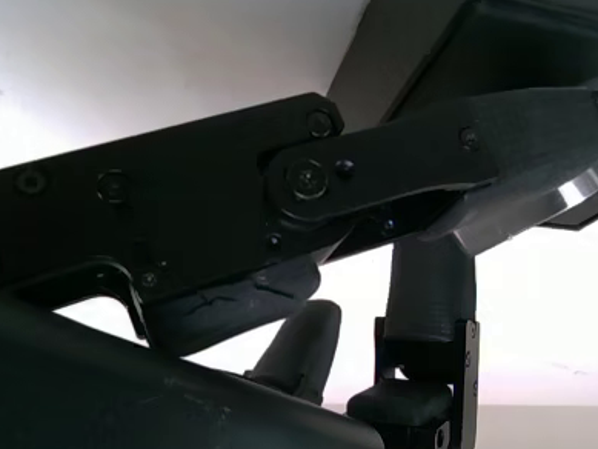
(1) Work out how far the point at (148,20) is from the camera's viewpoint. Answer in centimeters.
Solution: Looks like 14.9 centimeters.
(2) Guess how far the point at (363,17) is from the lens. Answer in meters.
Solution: Approximately 0.145 meters.
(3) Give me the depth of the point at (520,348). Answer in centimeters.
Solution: 34.6 centimeters or so.
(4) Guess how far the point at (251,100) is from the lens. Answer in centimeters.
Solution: 16.9 centimeters from the camera.
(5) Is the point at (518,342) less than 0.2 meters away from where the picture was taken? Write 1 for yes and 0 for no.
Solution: 0
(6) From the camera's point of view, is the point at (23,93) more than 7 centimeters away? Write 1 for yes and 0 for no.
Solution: 1
